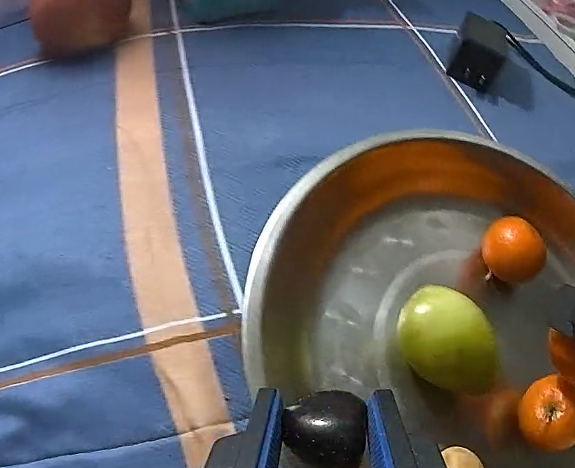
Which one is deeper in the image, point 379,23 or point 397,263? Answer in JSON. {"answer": "point 379,23"}
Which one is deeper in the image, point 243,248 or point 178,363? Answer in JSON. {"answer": "point 243,248"}
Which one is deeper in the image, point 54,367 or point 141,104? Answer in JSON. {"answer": "point 141,104"}
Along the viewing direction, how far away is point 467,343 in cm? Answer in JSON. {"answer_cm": 16.1}
